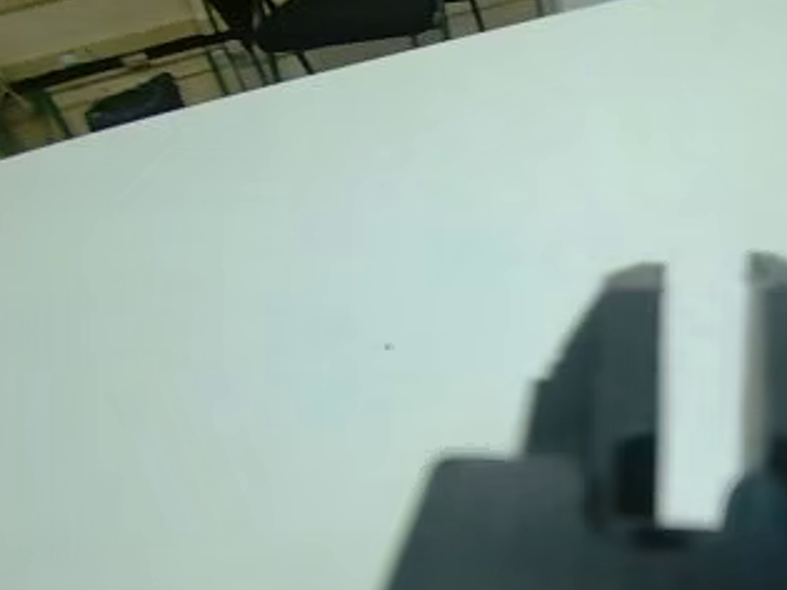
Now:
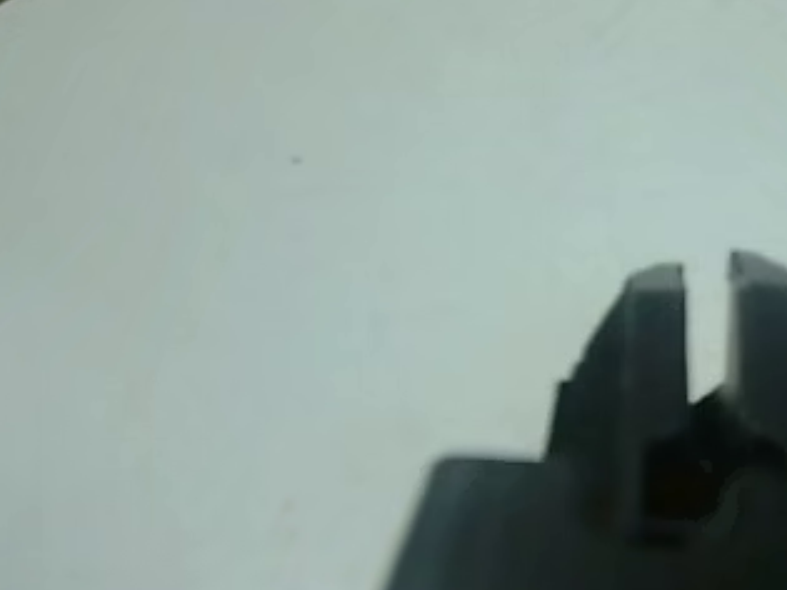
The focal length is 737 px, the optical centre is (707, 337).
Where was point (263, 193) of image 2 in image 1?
[400, 423]
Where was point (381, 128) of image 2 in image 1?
[501, 381]
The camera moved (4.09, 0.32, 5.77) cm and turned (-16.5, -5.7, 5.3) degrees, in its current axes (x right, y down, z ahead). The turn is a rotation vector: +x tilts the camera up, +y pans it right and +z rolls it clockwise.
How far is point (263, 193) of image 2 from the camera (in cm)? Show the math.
In image 1: (400, 423)
Lens distortion: small
Corrected for the turn = (400, 423) rotated by (16.5, 5.7, -5.3) degrees = (482, 234)
Parallax in x = 482 - 263 = 219 px
Pixels from centre = 482 - 707 = -225 px
Depth = (focal length * move right - pixels from centre * move ahead) / parallax = (737 * 4.09 - (-225) * 5.77) / 219 = (3014.33 - (-1298.25)) / 219 = 4312.58 / 219 = 19.7 cm
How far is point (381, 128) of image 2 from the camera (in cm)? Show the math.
In image 1: (501, 381)
Lens distortion: small
Corrected for the turn = (501, 381) rotated by (16.5, 5.7, -5.3) degrees = (570, 183)
Parallax in x = 570 - 381 = 189 px
Pixels from centre = 570 - 707 = -137 px
Depth = (focal length * move right - pixels from centre * move ahead) / parallax = (737 * 4.09 - (-137) * 5.77) / 189 = (3014.33 - (-790.49)) / 189 = 3804.82 / 189 = 20.1 cm
